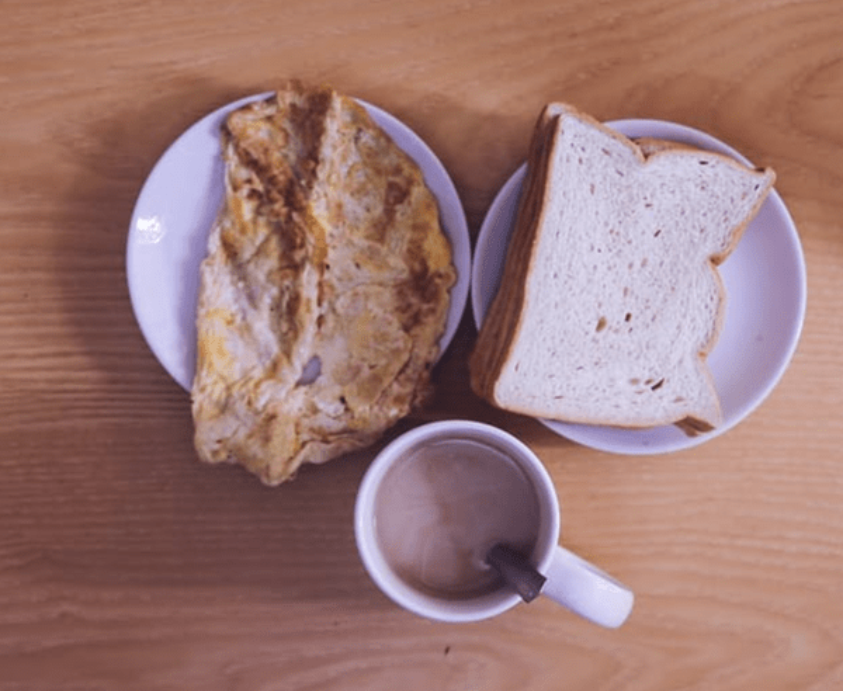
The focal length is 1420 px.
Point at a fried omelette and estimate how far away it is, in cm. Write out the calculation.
Location: (315, 285)
Edges: (290, 476), (337, 94)
Apparent size = sqrt((337 - 290)^2 + (476 - 94)^2) = 385 px
Real size ≈ 16.9 cm
Depth = focal length * real size / apparent size = 1420 * 16.9 / 385 = 62.3 cm
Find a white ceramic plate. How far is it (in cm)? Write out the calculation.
Location: (194, 215)
Edges: (127, 257), (455, 190)
Apparent size = sqrt((455 - 127)^2 + (257 - 190)^2) = 335 px
Real size ≈ 14.8 cm
Depth = focal length * real size / apparent size = 1420 * 14.8 / 335 = 62.7 cm
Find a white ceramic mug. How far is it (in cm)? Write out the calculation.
Location: (545, 549)
Edges: (363, 479), (630, 608)
Apparent size = sqrt((630 - 363)^2 + (608 - 479)^2) = 297 px
Real size ≈ 12.3 cm
Depth = focal length * real size / apparent size = 1420 * 12.3 / 297 = 58.8 cm
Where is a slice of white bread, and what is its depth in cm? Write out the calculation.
Location: (613, 278)
Edges: (571, 419), (655, 141)
Apparent size = sqrt((655 - 571)^2 + (419 - 141)^2) = 290 px
Real size ≈ 12.8 cm
Depth = focal length * real size / apparent size = 1420 * 12.8 / 290 = 62.7 cm
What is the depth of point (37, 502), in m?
0.652
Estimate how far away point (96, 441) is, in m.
0.651
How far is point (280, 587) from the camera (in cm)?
65.0
